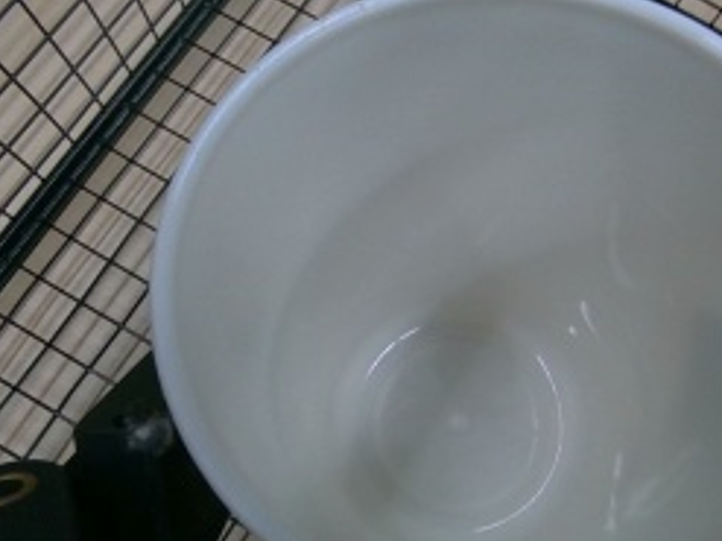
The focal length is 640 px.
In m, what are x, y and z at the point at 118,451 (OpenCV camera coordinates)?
(-0.025, 0.019, 0.067)

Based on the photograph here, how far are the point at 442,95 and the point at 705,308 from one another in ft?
0.134

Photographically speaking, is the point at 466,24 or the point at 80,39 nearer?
the point at 466,24

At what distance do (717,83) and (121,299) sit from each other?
0.501 feet

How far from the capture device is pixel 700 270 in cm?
7.3

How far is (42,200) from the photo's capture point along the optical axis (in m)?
0.179

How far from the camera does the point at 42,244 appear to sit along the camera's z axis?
17.8 centimetres

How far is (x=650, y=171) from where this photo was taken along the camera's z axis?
0.074 meters

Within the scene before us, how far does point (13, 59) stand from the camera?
194 millimetres

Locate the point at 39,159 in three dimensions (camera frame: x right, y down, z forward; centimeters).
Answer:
(-8.8, -3.0, 18.6)

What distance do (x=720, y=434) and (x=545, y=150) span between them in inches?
1.59

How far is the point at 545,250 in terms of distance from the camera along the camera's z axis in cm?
9.5

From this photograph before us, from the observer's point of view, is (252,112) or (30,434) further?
(30,434)

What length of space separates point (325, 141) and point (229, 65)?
13.3 centimetres

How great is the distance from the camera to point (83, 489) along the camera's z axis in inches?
2.71

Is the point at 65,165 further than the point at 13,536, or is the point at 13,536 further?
the point at 65,165

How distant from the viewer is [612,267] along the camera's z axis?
8.8 cm
